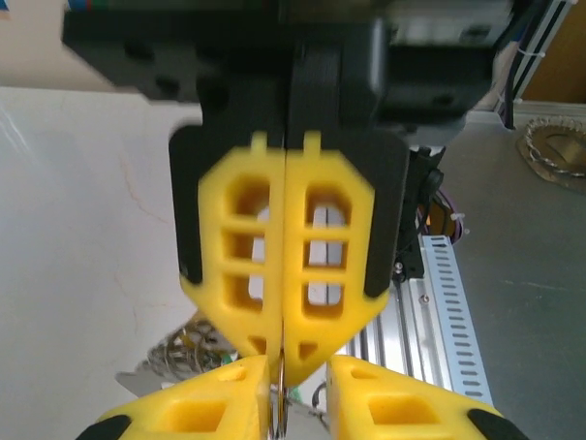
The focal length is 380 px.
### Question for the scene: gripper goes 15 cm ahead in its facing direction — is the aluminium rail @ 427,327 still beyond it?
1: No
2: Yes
2

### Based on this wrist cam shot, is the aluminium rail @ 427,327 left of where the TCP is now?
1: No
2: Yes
1

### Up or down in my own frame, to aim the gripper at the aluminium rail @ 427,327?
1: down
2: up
1

